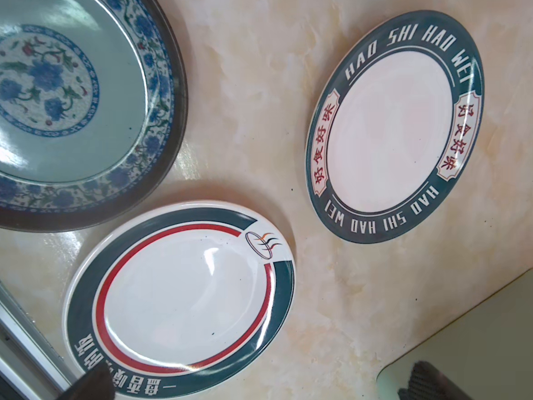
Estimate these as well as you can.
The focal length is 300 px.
(1) Of the two upright gridlines in a rule-of-thirds overlay, which one, right or left, is more distant from the lettered-rim plate at (143, 380)?
Solution: right
(2) Would lifting the lettered-rim plate at (143, 380) straight up in the picture leave it on the left side of the image?
Solution: yes
